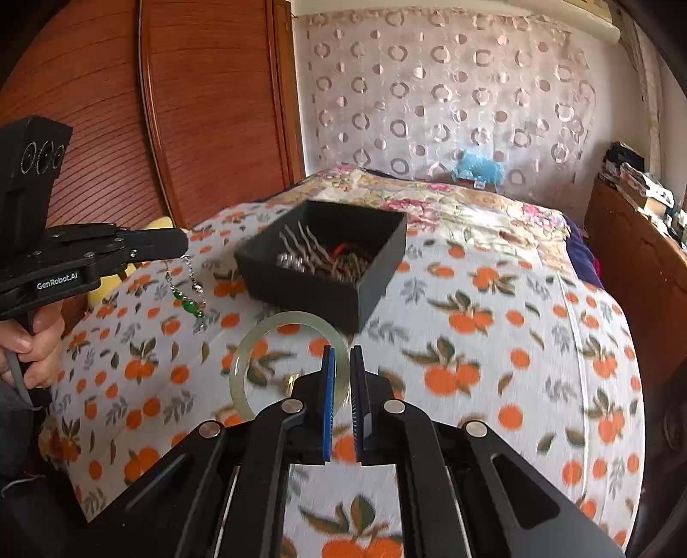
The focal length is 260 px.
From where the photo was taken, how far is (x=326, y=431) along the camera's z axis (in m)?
0.073

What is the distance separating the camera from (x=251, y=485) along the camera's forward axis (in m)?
0.047

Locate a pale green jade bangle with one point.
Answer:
(258,344)

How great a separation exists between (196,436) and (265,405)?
12.1cm

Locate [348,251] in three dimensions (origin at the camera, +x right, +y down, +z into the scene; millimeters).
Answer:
(7, -39, 272)

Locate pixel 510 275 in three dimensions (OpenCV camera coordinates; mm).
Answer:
(193, -16, 259)

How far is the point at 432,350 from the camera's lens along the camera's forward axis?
0.199 m

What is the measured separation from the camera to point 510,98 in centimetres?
118.5

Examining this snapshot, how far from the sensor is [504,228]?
3.006ft

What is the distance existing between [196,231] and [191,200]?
596mm

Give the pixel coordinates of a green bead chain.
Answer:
(189,306)

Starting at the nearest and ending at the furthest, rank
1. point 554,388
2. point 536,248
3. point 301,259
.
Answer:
point 554,388, point 301,259, point 536,248

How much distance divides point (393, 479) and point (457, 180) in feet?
6.163

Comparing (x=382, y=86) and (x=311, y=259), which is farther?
(x=382, y=86)

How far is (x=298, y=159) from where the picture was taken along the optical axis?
209.3cm

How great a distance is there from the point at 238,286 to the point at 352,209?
15.2 cm

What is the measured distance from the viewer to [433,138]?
1.661 m

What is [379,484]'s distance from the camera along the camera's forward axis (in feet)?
0.416
